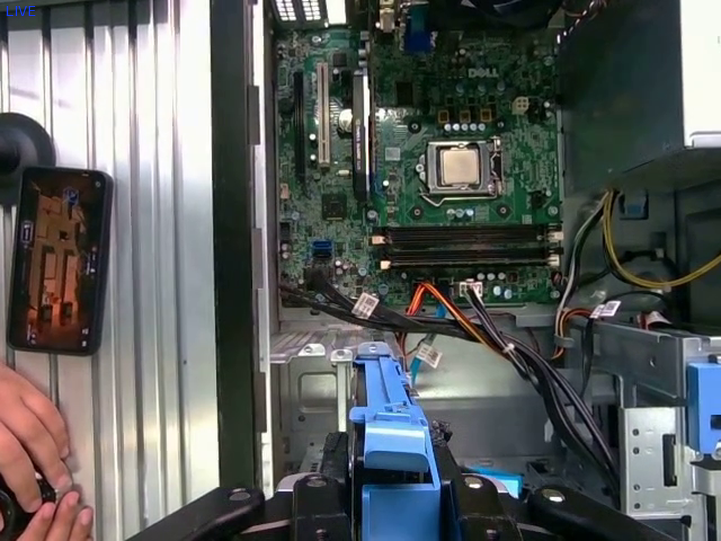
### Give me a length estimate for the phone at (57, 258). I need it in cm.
Roughly 16.5 cm at its longest.

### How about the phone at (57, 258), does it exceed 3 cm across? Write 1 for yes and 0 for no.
1

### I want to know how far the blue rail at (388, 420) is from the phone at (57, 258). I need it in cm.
Close to 38.4 cm.

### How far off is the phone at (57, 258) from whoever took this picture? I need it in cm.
Maybe 39.2 cm.

